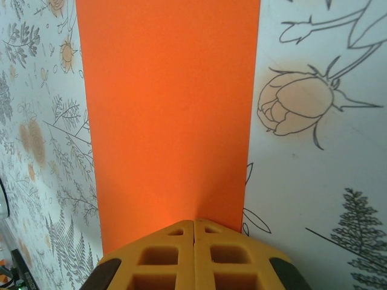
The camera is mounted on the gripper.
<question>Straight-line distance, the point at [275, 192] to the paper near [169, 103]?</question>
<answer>4.9 cm</answer>
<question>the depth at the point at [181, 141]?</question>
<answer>9.0 cm</answer>
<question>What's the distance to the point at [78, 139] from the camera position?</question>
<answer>15.6 cm</answer>
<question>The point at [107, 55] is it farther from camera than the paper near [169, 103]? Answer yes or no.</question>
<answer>yes</answer>
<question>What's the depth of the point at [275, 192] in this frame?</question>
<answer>6.9 cm</answer>
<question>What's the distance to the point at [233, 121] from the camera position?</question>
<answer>7.4 cm</answer>
